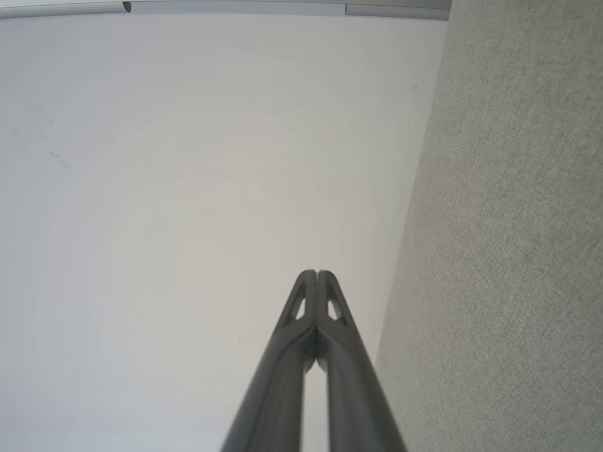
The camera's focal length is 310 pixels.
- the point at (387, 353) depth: 18.0 in
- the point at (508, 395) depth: 7.2 in
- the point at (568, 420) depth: 5.5 in
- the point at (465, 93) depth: 9.7 in
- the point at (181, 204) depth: 24.0 in
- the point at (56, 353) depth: 29.0 in
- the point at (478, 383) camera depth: 8.3 in
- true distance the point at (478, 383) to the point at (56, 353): 35.5 in
